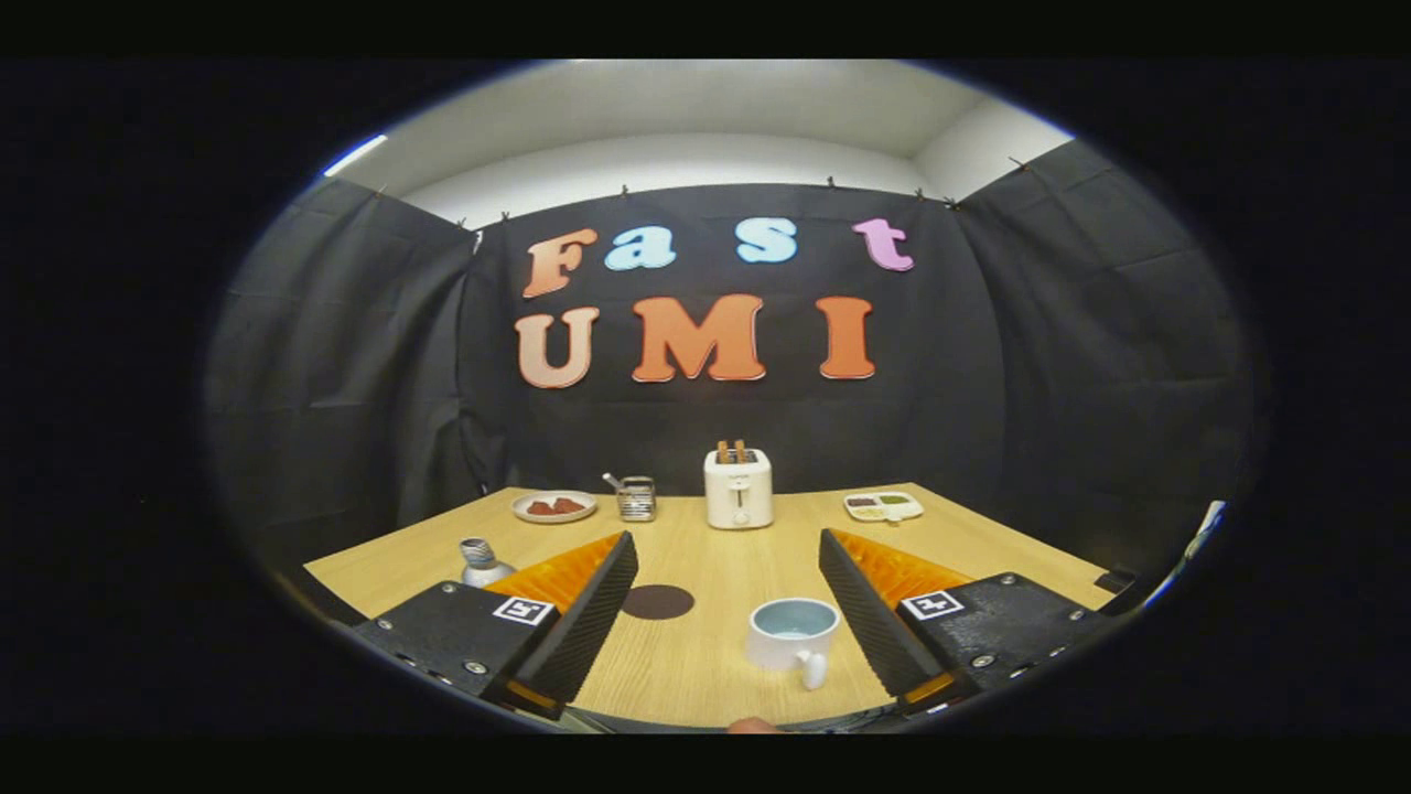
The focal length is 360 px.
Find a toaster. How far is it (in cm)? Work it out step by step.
Pixel: (732, 470)
Edge pixels: (704, 485), (771, 485)
Size in the image = 771 − 704 = 67 px
True size ≈ 12.0 cm
Depth = focal length × true size ÷ size in the image = 360 × 12.0 ÷ 67 = 64.5 cm
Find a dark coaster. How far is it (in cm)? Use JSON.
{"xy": [658, 602], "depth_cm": 38.9}
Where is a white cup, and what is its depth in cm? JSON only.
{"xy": [790, 621], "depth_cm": 29.8}
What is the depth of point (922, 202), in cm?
86.2
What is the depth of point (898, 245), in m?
0.873
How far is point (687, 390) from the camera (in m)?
0.889
